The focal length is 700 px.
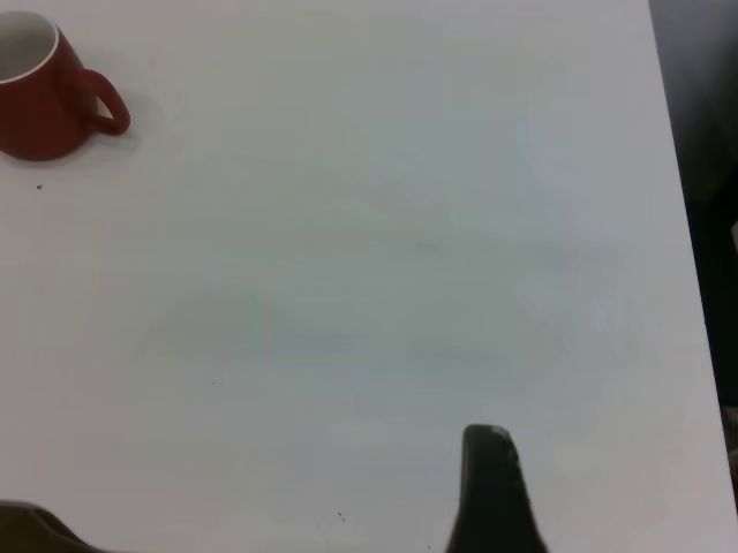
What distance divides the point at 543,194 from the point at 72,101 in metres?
0.375

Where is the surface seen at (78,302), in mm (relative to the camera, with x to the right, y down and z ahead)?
(-208, 15, 519)

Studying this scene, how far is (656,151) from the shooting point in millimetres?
595

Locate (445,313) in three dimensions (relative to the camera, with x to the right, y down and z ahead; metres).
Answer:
(0.061, 0.023, 0.518)

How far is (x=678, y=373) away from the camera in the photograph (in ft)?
1.632

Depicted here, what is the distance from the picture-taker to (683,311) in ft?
1.711

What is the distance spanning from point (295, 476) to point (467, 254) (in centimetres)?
21.2

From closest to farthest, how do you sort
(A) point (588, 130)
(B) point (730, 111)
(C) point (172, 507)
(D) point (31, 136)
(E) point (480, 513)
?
(E) point (480, 513) → (C) point (172, 507) → (D) point (31, 136) → (A) point (588, 130) → (B) point (730, 111)

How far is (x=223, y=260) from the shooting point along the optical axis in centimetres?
53.8

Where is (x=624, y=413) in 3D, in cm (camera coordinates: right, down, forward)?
(17.9, 8.9, 48.3)

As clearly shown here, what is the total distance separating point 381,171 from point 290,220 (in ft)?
0.291

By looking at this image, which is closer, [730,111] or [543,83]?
[543,83]

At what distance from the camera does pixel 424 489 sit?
456 millimetres

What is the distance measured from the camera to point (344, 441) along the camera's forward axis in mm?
470

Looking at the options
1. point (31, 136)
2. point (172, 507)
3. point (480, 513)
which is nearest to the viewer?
point (480, 513)

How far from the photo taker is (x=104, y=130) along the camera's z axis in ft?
1.903

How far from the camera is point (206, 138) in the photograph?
23.46 inches

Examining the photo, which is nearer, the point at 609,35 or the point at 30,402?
the point at 30,402

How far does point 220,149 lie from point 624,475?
39.7cm

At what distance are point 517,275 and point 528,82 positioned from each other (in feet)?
0.664

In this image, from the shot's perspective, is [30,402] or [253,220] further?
[253,220]

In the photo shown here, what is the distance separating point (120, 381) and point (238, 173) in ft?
0.636

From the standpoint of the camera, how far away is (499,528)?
92mm
